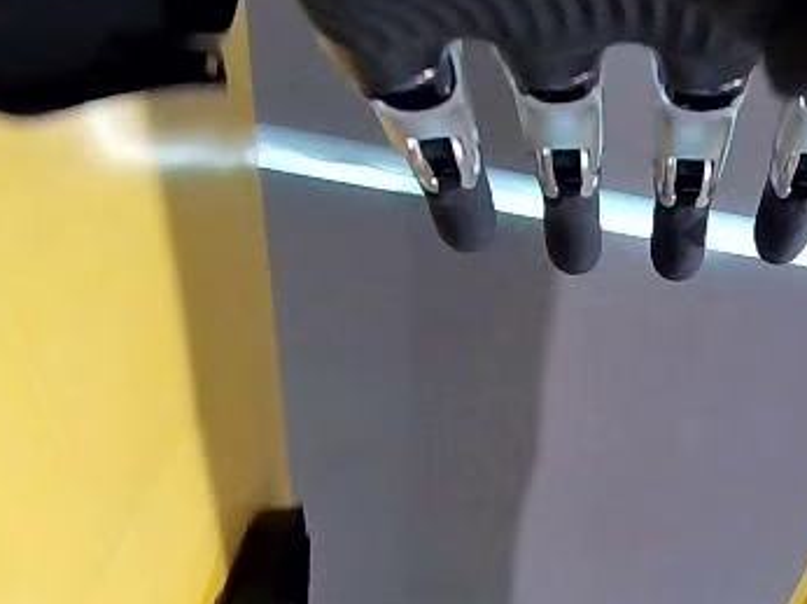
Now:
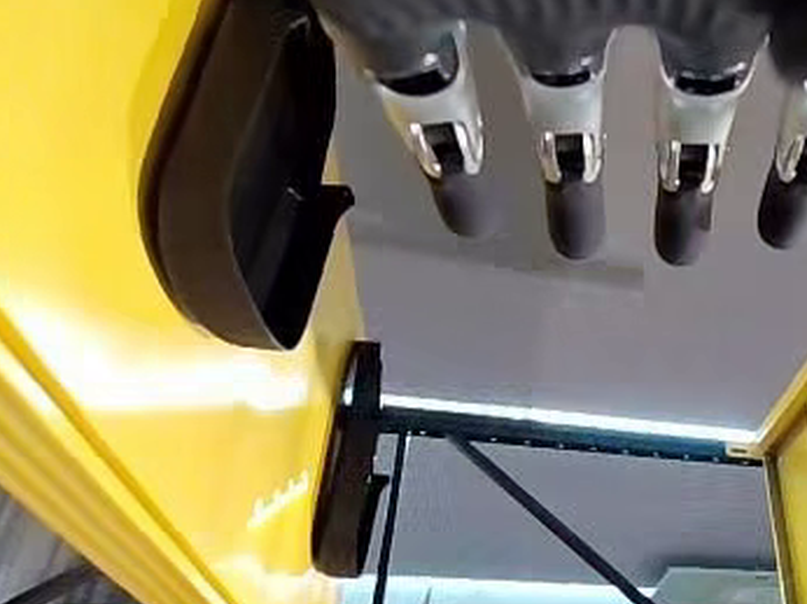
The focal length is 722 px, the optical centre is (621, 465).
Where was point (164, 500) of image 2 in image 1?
out of view
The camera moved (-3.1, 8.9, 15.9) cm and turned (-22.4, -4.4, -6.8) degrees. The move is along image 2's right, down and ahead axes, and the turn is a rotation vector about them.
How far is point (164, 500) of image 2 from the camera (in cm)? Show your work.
Same point in image 1: out of view, so can't triangulate
Estimated depth ≈ 35.2 cm
